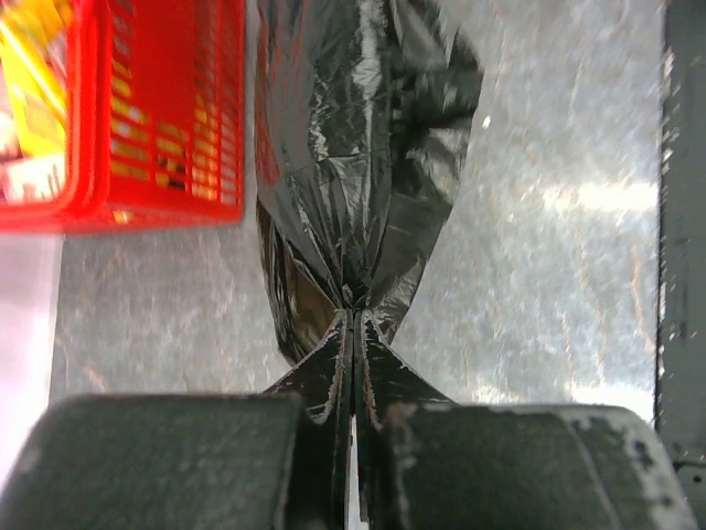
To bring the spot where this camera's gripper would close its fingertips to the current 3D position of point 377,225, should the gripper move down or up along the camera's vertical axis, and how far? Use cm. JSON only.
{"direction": "up", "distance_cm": 3.3}

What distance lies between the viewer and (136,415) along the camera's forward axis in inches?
1.31

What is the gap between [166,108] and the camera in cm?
36.1

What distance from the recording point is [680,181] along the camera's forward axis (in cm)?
37.4

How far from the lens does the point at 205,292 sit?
20.19 inches

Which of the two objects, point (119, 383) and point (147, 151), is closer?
point (147, 151)

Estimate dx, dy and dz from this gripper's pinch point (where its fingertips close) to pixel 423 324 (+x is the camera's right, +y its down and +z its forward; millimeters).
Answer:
(66, 38, 285)

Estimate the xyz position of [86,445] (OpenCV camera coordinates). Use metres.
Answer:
(-0.020, 0.013, 0.032)

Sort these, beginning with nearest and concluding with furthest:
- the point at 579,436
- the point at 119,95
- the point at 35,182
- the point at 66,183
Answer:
the point at 579,436
the point at 66,183
the point at 119,95
the point at 35,182

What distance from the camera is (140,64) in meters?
0.332

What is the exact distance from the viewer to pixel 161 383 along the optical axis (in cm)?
52.4

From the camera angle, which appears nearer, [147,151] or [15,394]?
[147,151]

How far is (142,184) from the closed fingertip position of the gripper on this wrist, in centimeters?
26.0

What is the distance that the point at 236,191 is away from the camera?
1.587ft

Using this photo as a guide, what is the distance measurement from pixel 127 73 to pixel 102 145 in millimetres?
75

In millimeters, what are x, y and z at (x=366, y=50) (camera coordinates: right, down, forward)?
(3, -77, 153)

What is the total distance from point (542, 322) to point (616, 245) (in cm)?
9.5

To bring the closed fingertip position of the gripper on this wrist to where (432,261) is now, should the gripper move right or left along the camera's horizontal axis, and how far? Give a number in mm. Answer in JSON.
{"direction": "right", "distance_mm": 76}

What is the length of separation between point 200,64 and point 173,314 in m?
0.285

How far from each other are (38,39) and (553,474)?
1.090 feet

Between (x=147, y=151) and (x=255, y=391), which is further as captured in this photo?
(x=255, y=391)

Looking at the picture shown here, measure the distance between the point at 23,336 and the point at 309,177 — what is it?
618 mm

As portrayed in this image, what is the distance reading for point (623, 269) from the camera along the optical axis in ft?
1.258

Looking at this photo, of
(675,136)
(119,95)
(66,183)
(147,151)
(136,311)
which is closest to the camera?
(66,183)

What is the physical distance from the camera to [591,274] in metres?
0.391

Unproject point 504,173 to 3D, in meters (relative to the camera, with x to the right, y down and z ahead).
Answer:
(0.141, -0.090, 0.419)

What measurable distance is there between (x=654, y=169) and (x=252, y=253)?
410 mm
